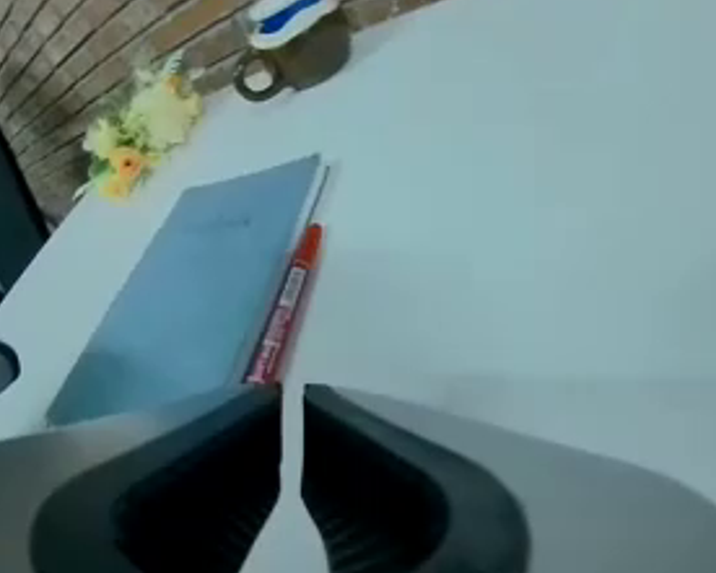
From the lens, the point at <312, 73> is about 33 centimeters away.
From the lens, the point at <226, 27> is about 52 centimeters away.
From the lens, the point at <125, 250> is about 33 centimeters away.
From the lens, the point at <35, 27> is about 56 centimeters away.
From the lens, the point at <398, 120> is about 25 centimeters away.
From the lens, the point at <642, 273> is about 13 centimeters away.
